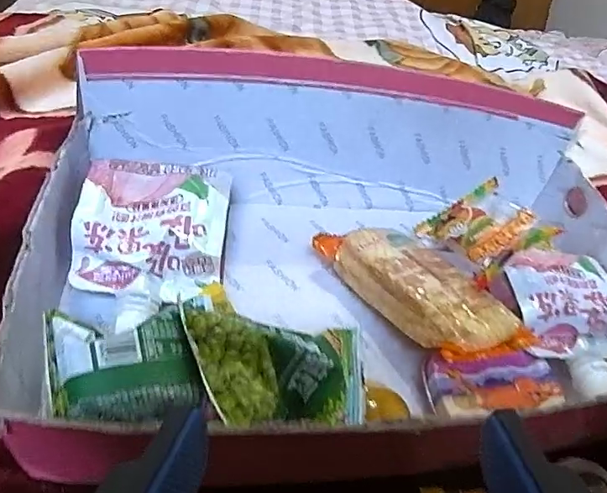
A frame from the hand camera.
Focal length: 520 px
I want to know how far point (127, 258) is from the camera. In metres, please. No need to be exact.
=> about 0.21 metres
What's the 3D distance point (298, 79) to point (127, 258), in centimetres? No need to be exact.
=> about 12 centimetres
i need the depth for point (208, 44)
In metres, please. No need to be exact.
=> about 0.60 metres
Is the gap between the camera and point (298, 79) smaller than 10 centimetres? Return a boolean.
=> false
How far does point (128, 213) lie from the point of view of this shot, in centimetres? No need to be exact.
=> about 22 centimetres
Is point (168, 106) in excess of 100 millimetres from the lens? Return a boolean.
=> true
